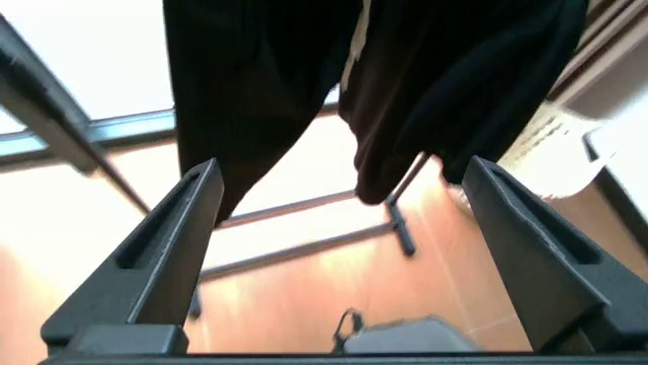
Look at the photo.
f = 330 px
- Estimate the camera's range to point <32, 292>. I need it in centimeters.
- Maybe 104.1 cm.
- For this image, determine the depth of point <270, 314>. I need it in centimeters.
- Its depth is about 106.2 cm.
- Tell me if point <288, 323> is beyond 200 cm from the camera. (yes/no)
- No.
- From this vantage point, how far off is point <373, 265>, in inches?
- Approximately 46.5 in.
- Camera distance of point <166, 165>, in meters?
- Maybe 1.315 m.
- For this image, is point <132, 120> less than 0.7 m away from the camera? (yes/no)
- No.
